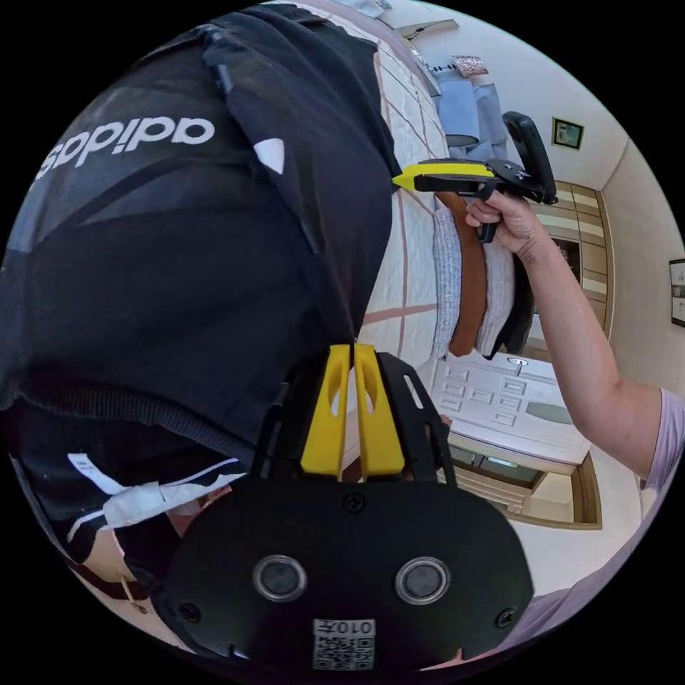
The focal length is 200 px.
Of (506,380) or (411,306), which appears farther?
(506,380)

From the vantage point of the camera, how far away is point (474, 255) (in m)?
0.267

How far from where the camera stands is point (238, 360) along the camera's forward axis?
0.354 ft

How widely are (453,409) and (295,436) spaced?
6.299 feet

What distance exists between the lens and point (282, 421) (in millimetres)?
75

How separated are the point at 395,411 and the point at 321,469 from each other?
3.8 cm

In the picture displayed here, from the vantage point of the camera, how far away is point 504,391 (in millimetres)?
1328

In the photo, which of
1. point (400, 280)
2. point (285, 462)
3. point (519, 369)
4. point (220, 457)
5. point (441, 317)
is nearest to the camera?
point (285, 462)

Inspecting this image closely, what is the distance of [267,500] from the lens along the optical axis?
4.5 cm

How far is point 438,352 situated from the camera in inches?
14.58

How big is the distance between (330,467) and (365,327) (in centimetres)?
15.5

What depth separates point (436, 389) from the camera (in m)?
1.732

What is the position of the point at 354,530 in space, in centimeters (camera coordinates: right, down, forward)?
(0.2, 4.7, 3.9)

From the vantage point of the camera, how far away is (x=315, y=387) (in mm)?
91

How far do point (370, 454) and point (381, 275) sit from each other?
0.586 feet

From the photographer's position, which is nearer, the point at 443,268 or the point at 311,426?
the point at 311,426

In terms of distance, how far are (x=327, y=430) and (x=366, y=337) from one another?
0.470ft

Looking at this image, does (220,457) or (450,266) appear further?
(450,266)

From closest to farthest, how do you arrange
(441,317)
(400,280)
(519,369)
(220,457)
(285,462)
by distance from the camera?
(285,462), (220,457), (400,280), (441,317), (519,369)

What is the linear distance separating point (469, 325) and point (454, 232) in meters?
0.163

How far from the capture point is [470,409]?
1523mm

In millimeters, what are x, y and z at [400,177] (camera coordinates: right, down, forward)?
(63, -201, 175)

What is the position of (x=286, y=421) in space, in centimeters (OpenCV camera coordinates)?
(-2.4, 2.8, 7.5)
